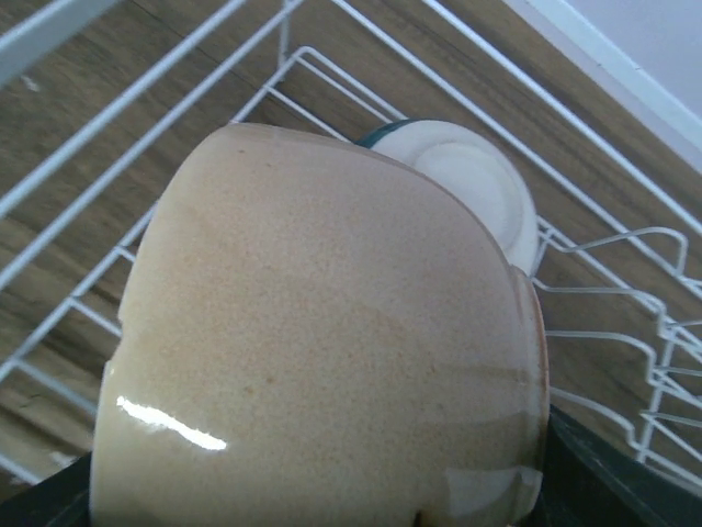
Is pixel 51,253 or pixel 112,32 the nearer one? pixel 51,253
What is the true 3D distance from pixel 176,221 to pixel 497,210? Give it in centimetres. 14.9 cm
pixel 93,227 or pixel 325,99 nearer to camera pixel 93,227
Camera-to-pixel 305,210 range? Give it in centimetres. 6.7 cm
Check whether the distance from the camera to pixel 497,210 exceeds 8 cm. yes
